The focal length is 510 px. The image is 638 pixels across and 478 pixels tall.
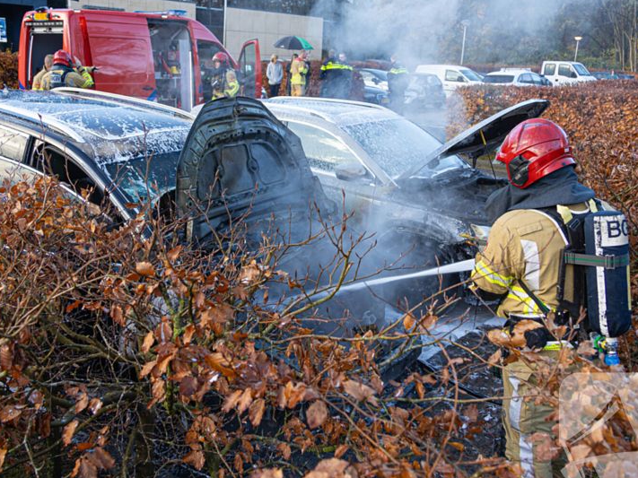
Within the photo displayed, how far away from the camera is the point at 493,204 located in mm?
2724

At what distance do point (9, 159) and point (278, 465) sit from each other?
3030 mm

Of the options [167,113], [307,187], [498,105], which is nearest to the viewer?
[307,187]

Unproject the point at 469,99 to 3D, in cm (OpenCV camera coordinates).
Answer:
(351, -327, 1186)

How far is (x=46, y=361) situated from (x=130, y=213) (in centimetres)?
159

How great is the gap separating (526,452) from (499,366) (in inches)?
35.6

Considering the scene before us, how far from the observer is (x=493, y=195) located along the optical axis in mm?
2780

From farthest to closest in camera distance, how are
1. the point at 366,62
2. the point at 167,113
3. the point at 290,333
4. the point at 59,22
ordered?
the point at 366,62 → the point at 59,22 → the point at 167,113 → the point at 290,333

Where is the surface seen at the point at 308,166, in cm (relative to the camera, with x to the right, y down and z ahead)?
(-9, -62, 430)

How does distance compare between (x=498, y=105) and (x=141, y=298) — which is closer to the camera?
(x=141, y=298)

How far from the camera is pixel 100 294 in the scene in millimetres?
2207

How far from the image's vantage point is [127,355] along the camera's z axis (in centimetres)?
229

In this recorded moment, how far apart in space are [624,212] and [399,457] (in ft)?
9.51

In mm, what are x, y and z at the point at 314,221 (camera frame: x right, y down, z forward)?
(-40, -149, 4335)

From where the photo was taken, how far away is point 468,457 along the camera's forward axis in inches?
123

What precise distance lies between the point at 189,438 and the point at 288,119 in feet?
14.8

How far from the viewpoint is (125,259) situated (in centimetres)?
211

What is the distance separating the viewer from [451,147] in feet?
15.1

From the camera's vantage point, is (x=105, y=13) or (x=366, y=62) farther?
(x=366, y=62)

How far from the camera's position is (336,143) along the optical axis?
5.53 meters

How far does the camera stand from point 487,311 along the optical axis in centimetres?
488

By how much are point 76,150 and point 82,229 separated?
1.51 metres

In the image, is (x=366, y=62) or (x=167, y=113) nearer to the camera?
(x=167, y=113)
